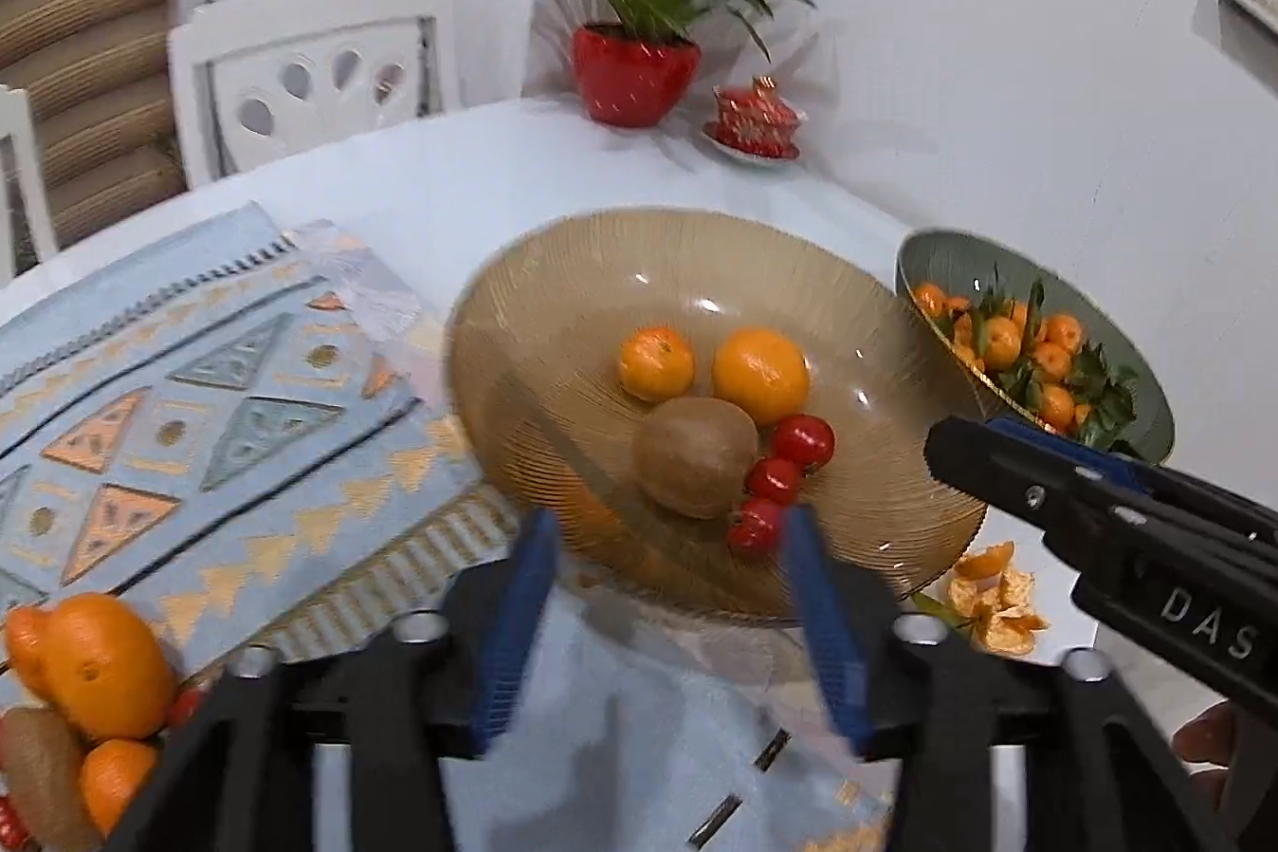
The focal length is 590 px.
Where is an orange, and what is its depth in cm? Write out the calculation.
Location: (758, 367)
Endpoints: (720, 345), (804, 404)
Size in the image = √((804 - 720)² + (404 - 345)²) = 103 px
Real size ≈ 5.6 cm
Depth = focal length × real size / size in the image = 590 × 5.6 / 103 = 32.1 cm
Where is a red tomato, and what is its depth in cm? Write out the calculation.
Location: (806, 439)
Endpoints: (777, 426), (833, 456)
Size in the image = √((833 - 777)² + (456 - 426)²) = 64 px
Real size ≈ 3.4 cm
Depth = focal length × real size / size in the image = 590 × 3.4 / 64 = 31.3 cm
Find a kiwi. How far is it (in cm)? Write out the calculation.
Location: (695, 448)
Endpoints: (668, 508), (716, 398)
Size in the image = √((716 - 668)² + (508 - 398)²) = 120 px
Real size ≈ 5.6 cm
Depth = focal length × real size / size in the image = 590 × 5.6 / 120 = 27.5 cm
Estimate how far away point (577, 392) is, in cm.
31.9
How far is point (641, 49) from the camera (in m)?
0.56
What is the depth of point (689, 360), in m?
0.32
